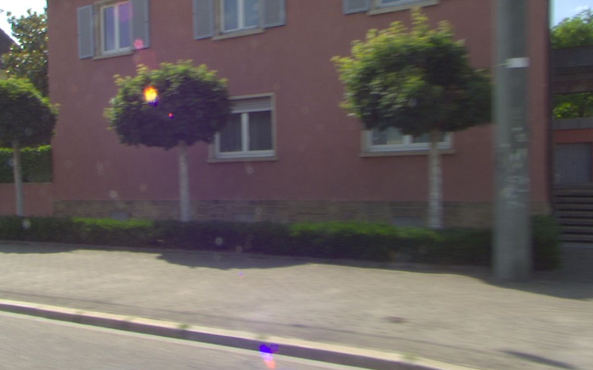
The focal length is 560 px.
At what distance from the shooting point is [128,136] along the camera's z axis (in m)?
10.9

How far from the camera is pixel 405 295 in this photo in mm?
7223

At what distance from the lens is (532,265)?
27.2 feet

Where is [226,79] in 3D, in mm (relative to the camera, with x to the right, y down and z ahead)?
(-1721, -2474, 13660)

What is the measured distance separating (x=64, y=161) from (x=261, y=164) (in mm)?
6346

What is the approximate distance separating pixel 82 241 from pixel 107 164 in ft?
14.2

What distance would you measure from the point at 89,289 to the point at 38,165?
32.9 ft

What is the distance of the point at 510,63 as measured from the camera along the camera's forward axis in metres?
7.91

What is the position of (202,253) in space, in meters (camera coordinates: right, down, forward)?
(-1.72, 1.19, 10.12)

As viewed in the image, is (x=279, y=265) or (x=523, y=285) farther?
(x=279, y=265)

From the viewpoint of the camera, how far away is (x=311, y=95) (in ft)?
42.3

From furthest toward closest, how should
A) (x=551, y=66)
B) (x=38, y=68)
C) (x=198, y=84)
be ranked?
1. (x=38, y=68)
2. (x=551, y=66)
3. (x=198, y=84)

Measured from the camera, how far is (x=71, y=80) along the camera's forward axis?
1550 cm

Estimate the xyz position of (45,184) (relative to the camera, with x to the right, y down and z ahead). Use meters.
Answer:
(-7.48, -0.01, 15.93)

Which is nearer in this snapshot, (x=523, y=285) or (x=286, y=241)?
(x=523, y=285)

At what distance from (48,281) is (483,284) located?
5999mm

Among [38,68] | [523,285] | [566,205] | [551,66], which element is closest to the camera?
[523,285]

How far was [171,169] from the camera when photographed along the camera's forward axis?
14.3 m

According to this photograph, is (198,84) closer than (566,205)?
Yes

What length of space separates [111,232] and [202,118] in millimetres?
2859

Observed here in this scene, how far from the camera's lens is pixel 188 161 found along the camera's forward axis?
14.1 metres

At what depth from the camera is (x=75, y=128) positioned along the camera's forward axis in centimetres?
1541

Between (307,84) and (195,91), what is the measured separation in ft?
10.2
